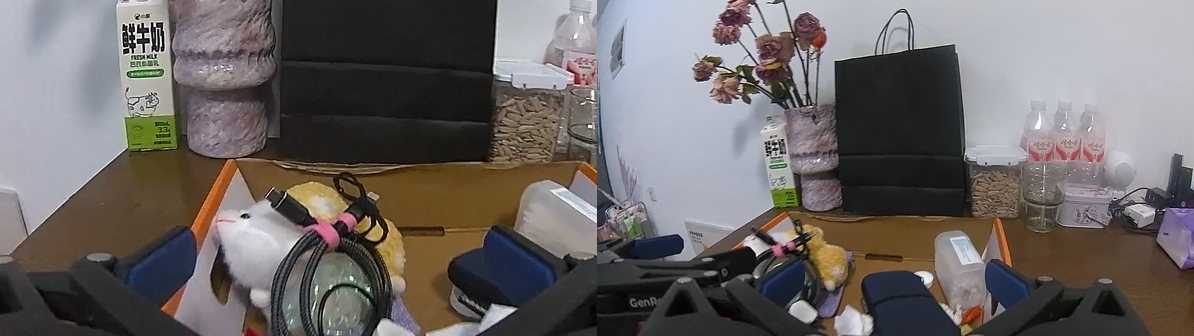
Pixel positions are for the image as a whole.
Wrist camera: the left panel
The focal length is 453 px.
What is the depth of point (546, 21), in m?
0.618
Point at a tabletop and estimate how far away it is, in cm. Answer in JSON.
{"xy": [115, 198], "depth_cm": 45.0}
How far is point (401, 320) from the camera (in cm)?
28.5
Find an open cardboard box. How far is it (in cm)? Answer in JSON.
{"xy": [442, 191], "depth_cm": 39.8}
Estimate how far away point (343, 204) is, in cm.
29.1
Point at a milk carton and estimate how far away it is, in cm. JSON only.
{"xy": [146, 67], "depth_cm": 55.5}
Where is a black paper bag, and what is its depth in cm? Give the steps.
Position in the image: (390, 28)
Edge pixels: (282, 27), (496, 37)
Size in the image = sqrt((496 - 282)^2 + (37 - 27)^2) = 214 px
True size ≈ 25.4 cm
Depth = focal length * true size / size in the image = 453 * 25.4 / 214 = 53.8 cm
